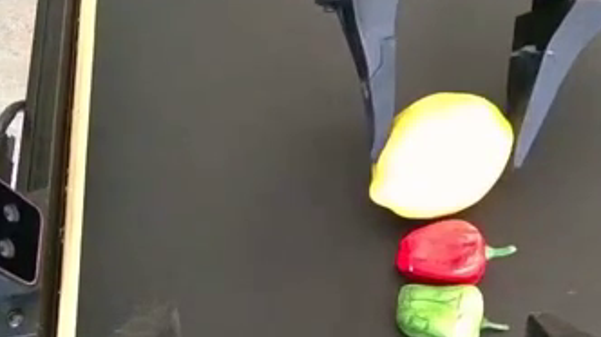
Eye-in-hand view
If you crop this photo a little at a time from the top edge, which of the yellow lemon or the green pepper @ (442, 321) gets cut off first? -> the yellow lemon
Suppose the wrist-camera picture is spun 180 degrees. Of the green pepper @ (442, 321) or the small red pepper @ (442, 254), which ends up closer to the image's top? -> the green pepper
